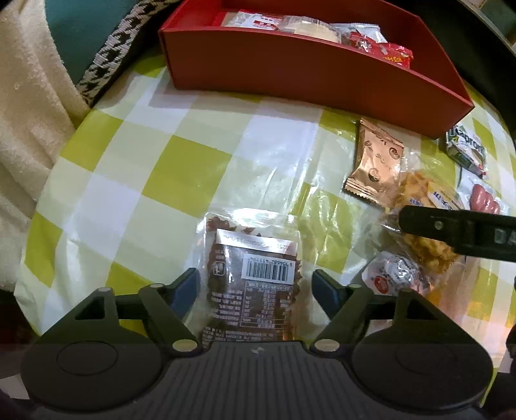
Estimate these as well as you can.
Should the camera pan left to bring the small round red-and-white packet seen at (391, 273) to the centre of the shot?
no
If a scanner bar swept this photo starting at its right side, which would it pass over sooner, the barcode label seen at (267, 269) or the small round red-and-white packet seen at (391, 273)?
the small round red-and-white packet
